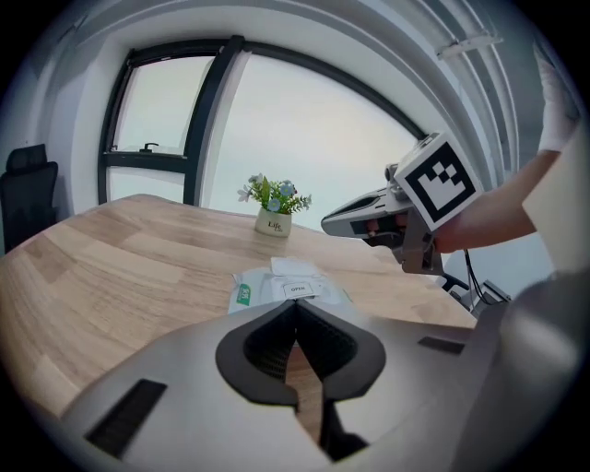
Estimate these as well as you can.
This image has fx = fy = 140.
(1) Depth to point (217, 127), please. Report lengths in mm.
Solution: 665 millimeters
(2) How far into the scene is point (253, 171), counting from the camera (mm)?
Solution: 824 millimeters
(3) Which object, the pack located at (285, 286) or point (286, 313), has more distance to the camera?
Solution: the pack located at (285, 286)
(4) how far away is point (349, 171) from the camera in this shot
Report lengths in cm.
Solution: 92.8 centimeters
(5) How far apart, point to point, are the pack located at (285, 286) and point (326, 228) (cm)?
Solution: 10.4 centimeters
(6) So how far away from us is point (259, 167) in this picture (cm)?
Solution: 82.0 centimeters
